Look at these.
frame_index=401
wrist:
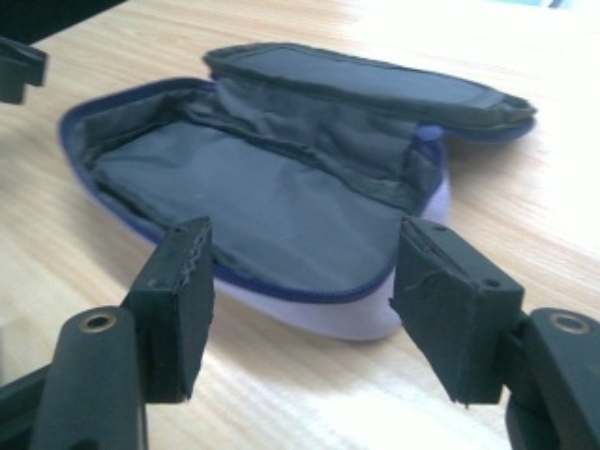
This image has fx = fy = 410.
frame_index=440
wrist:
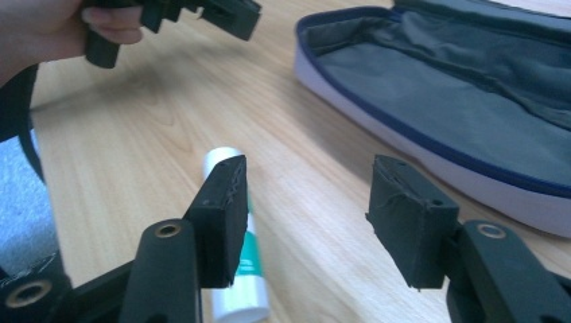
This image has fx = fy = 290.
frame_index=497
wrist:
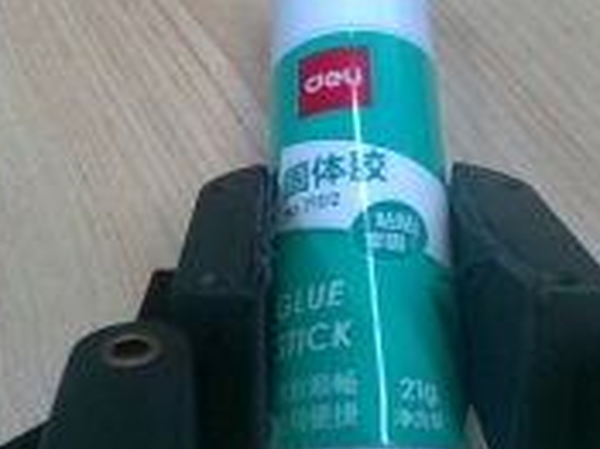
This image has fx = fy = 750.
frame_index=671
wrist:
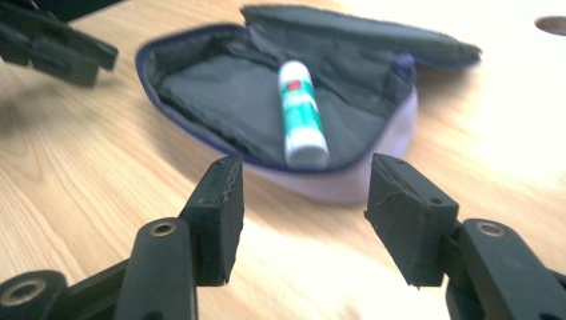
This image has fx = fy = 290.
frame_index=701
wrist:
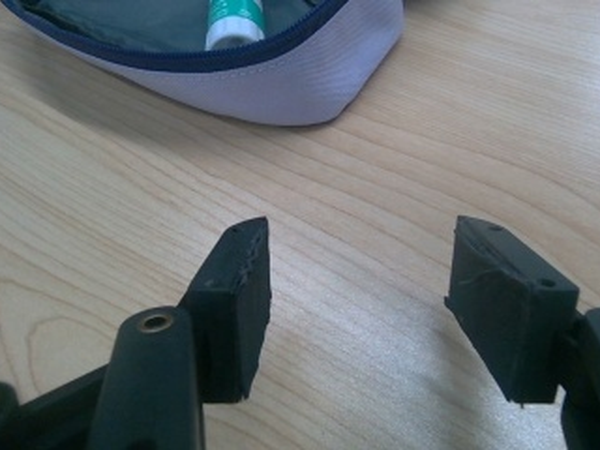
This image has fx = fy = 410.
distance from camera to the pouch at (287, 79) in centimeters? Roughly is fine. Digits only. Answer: 15
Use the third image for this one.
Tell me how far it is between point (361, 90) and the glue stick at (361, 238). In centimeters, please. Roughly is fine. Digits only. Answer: 2
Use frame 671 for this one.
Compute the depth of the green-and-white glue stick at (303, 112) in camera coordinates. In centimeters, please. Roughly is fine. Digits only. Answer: 18
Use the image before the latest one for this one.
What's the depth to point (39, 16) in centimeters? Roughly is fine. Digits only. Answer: 25
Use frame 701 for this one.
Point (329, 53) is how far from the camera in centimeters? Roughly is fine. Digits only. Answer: 15
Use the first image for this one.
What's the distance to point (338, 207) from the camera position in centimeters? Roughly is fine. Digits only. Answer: 22
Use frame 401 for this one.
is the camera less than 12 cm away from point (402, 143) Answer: No.
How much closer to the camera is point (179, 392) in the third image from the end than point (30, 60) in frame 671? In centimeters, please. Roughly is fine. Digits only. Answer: 15
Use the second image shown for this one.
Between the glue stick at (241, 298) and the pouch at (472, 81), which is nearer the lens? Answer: glue stick
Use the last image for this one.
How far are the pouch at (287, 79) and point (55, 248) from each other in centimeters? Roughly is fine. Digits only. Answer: 10
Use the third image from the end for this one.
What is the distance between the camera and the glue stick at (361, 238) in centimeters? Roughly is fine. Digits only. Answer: 8
